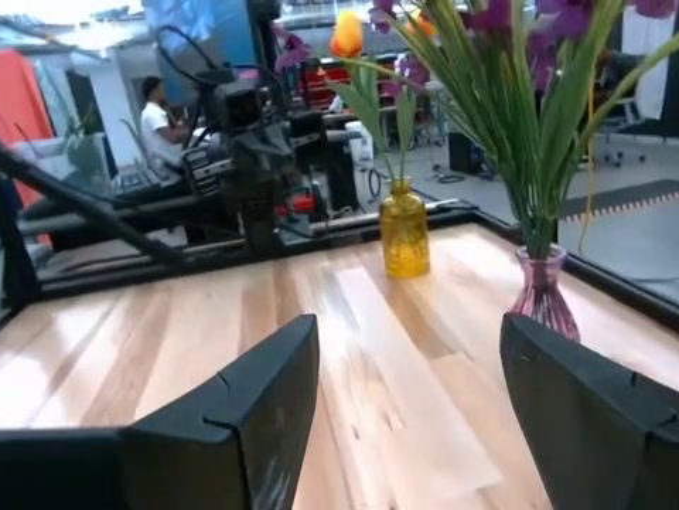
Between the surface at (289, 333) and the surface at (579, 278), the object deeper in the scene is the surface at (579, 278).
From where the picture was taken, the surface at (116, 373) is about 48.6cm away.
The surface at (405, 258) appears at a camera distance of 61.2cm.
